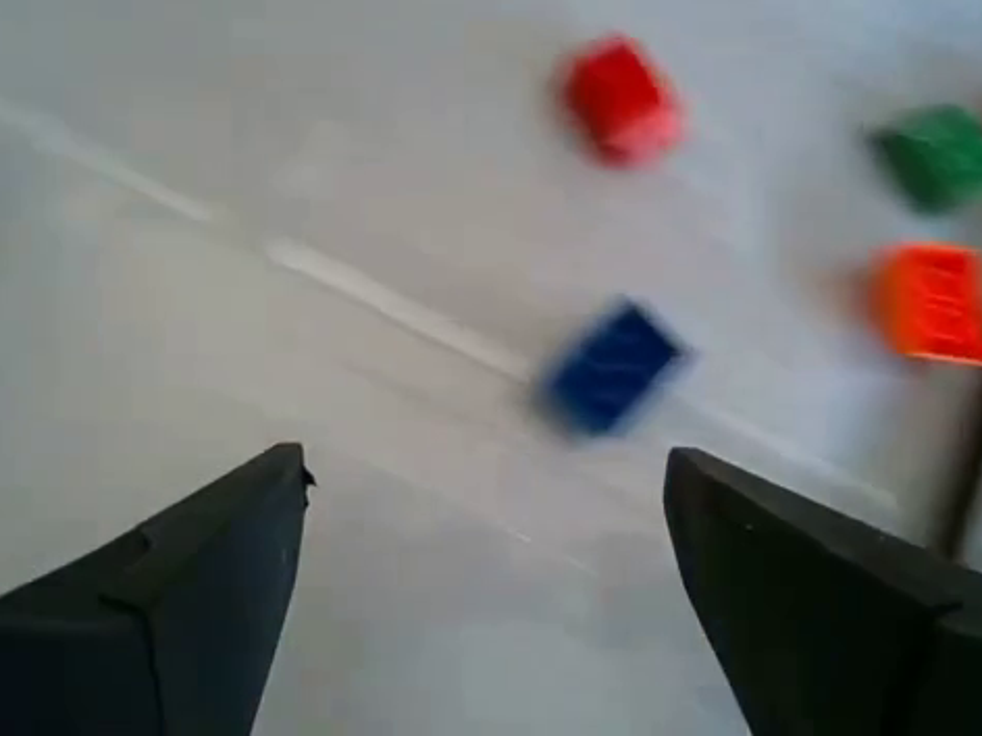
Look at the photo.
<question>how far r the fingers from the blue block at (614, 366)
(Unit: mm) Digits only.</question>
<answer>156</answer>
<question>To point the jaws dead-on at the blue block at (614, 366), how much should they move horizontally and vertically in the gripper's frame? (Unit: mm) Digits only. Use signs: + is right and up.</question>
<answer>(59, -36)</answer>
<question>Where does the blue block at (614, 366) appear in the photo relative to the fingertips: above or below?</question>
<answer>above</answer>
